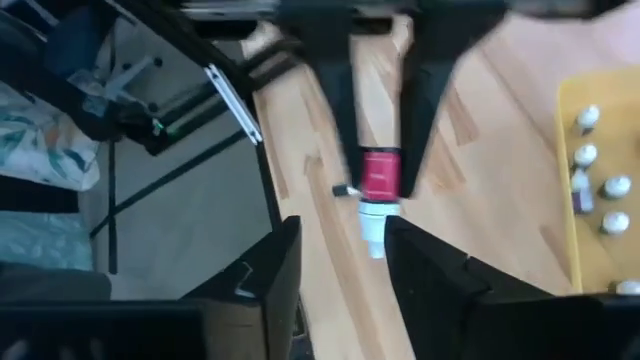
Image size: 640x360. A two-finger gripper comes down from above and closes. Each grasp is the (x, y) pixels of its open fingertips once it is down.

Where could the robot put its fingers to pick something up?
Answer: [[591, 210], [623, 243]]

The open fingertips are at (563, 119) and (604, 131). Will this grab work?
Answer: Yes

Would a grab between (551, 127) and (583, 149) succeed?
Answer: No

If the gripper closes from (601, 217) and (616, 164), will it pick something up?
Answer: No

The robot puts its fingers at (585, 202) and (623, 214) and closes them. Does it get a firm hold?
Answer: No

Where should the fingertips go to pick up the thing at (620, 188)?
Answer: [[591, 178], [630, 205]]

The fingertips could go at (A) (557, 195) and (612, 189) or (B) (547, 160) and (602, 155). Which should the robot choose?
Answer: B

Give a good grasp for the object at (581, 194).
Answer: [[553, 171], [598, 169]]

